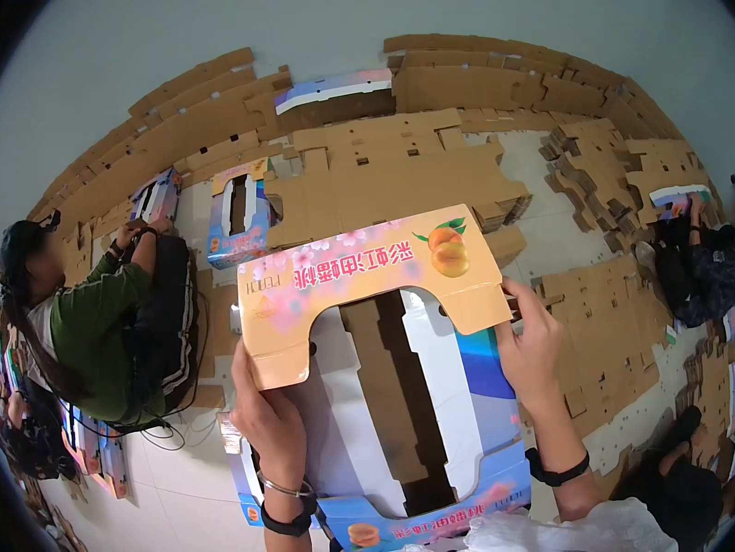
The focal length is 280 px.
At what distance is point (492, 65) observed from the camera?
0.97 metres

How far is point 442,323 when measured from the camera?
0.868 ft

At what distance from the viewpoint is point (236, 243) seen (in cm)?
86.5

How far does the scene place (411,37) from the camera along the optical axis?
0.81 meters

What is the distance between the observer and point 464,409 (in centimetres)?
25.6

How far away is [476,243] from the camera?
0.837 ft

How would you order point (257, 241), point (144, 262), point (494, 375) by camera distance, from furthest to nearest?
point (257, 241) > point (144, 262) > point (494, 375)

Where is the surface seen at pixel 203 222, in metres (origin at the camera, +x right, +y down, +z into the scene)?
(-0.723, -0.229, 1.074)

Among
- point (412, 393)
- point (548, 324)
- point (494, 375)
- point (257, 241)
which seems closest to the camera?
point (548, 324)

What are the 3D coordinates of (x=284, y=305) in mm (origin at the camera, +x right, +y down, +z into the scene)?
(-76, 27, 250)

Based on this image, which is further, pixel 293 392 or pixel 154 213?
pixel 154 213

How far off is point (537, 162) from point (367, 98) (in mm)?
829

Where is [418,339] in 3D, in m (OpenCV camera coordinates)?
(0.049, 0.061, 0.265)

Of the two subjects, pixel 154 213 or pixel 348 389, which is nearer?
pixel 348 389

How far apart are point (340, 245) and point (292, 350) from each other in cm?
10.8

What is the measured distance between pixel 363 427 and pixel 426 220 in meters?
0.22

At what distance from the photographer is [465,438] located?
25.2 cm

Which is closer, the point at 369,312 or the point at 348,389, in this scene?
the point at 348,389

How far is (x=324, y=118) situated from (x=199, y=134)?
609 millimetres

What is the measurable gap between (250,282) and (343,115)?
46.87 inches

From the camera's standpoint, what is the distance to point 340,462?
251 mm

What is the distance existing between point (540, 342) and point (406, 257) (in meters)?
0.15

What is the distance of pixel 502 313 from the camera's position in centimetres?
23.1
